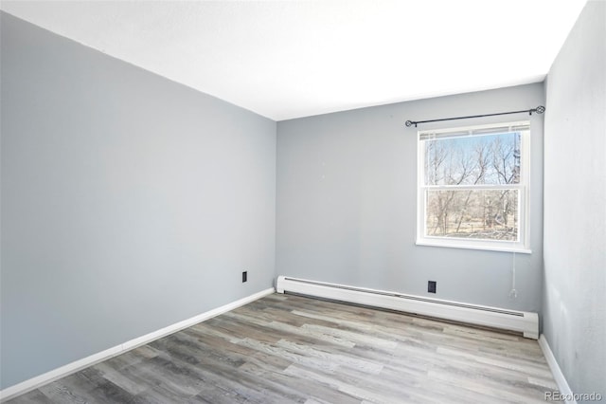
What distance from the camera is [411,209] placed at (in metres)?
3.35

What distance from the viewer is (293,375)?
214cm

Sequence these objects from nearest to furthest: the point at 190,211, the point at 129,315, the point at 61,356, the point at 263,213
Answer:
the point at 61,356, the point at 129,315, the point at 190,211, the point at 263,213

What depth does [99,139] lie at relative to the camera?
2.31 metres

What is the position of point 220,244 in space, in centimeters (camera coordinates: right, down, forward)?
(-91, 46, 336)

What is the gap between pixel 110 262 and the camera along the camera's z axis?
7.79 ft

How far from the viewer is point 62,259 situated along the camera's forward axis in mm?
2100

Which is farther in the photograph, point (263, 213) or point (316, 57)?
point (263, 213)

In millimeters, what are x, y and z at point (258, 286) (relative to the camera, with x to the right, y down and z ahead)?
(-574, 1082, 3914)

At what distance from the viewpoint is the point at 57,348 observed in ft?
6.80

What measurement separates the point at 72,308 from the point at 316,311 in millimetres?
2222

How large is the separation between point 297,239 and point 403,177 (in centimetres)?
157

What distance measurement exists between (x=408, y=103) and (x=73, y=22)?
2.98m

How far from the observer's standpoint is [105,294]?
7.68ft

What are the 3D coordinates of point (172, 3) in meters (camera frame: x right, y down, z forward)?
(-0.74, -1.13, 1.74)

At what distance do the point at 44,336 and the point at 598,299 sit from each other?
318 centimetres

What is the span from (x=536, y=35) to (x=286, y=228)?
3.13 metres

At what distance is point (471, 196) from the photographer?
10.4 ft

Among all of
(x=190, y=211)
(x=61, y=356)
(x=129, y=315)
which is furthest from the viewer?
(x=190, y=211)

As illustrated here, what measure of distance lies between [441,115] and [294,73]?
162 cm

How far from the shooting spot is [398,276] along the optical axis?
3.41m

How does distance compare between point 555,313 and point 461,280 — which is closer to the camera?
point 555,313

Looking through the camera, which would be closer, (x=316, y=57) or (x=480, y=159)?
(x=316, y=57)
